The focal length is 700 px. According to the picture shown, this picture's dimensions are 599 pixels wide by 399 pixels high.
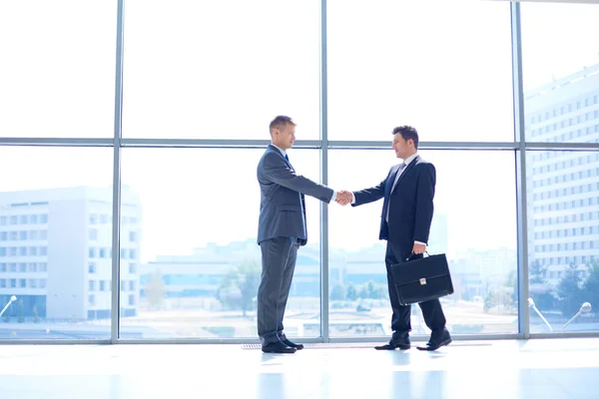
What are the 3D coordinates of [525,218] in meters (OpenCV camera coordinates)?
(1.62, 0.14, 5.02)

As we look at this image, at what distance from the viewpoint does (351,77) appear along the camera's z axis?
503 cm

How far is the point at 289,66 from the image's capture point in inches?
198

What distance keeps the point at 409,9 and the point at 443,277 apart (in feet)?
6.87

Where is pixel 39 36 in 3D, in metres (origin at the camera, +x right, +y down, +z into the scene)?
(-1.83, -1.15, 4.94)

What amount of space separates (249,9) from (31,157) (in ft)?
6.09

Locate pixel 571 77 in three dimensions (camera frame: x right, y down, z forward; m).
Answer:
(2.02, -0.91, 5.23)

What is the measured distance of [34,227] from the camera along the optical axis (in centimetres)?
487

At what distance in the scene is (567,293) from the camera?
202 inches

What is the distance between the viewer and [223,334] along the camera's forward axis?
4.91 metres

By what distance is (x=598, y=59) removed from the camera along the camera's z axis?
5.25m

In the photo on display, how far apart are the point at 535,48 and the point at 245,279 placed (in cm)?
269

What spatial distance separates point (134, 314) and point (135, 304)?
0.07m

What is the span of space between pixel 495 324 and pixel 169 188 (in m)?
2.53

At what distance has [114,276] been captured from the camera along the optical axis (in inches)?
189

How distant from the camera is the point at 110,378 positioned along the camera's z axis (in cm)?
322

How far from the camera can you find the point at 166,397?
2.72m

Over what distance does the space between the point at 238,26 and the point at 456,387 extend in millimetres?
3124
